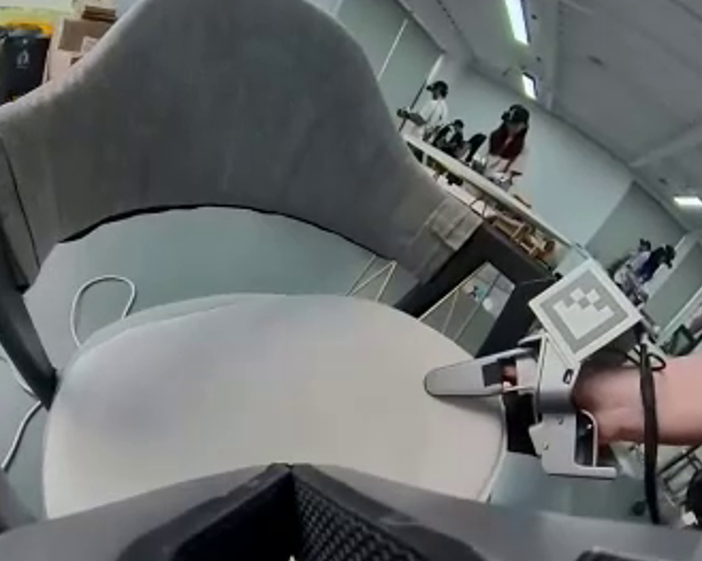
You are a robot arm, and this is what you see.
Query: What's the camera depth reading for point (397, 22)?
Result: Roughly 4.005 metres.
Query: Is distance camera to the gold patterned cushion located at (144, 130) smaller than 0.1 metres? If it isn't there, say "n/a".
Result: n/a
Query: Am I right that point (372, 20) is closer to the camera than point (71, 229), or not?
Result: No.
